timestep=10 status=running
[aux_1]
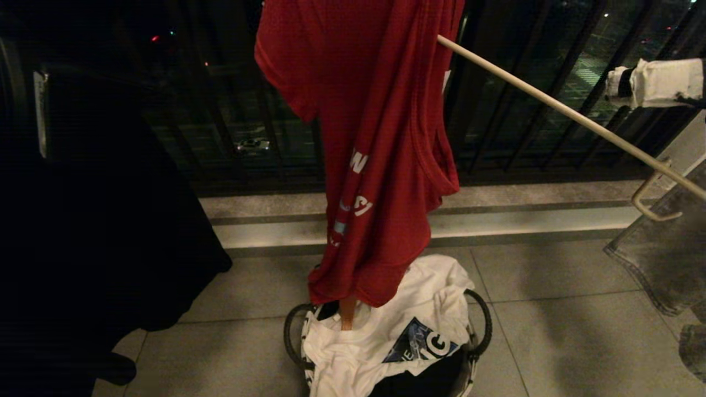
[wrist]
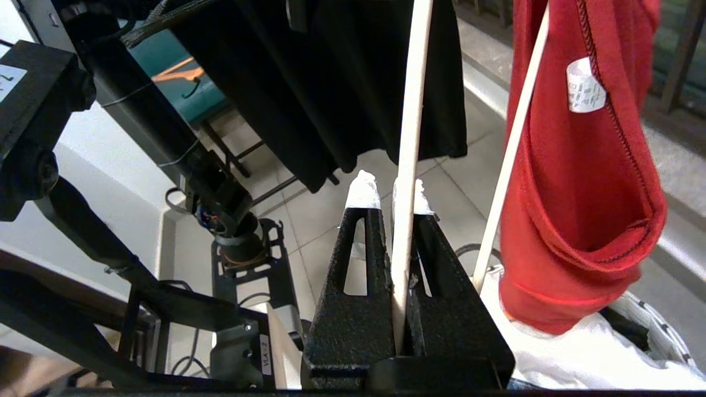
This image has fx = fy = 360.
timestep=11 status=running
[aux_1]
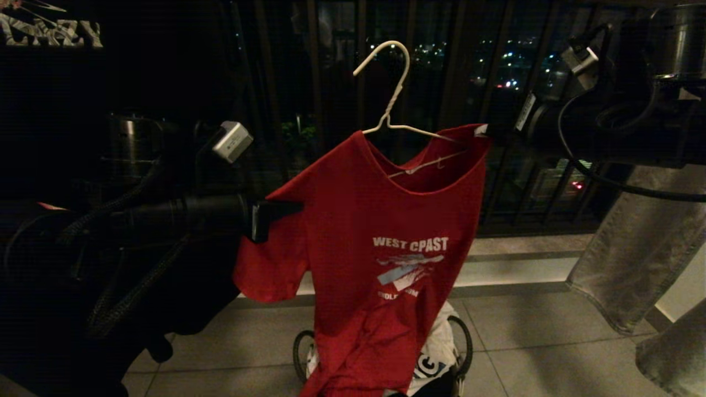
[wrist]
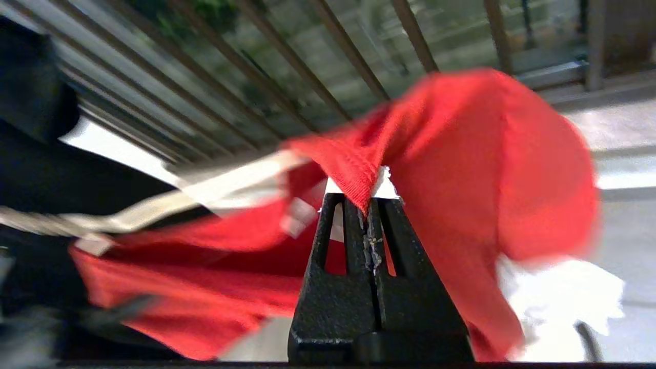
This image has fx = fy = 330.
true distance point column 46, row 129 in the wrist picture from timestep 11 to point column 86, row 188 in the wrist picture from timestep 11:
8.4 cm
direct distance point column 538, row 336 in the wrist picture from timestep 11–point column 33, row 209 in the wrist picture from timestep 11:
64.7 cm
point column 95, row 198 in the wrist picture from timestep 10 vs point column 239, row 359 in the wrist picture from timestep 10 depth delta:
117.8 cm
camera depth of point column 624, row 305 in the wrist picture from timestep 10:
54.2 cm
